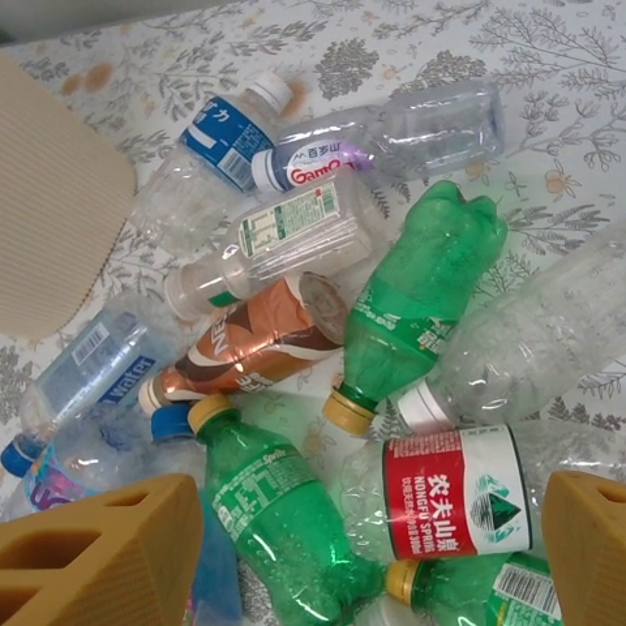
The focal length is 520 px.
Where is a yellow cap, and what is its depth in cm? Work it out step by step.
Location: (343, 411)
Edges: (326, 401), (370, 427)
Span in pixels = √((370 − 326)² + (427 − 401)²) = 51 px
Actual span ≈ 3.0 cm
Distance from the camera = focal length × actual span ÷ span in pixels = 520 × 3.0 ÷ 51 = 30.6 cm
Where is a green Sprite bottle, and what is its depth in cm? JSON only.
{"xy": [493, 590], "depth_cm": 23.5}
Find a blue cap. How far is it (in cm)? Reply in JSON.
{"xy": [168, 423], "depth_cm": 34.7}
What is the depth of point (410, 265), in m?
0.30
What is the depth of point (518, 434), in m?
0.26
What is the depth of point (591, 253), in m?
0.26
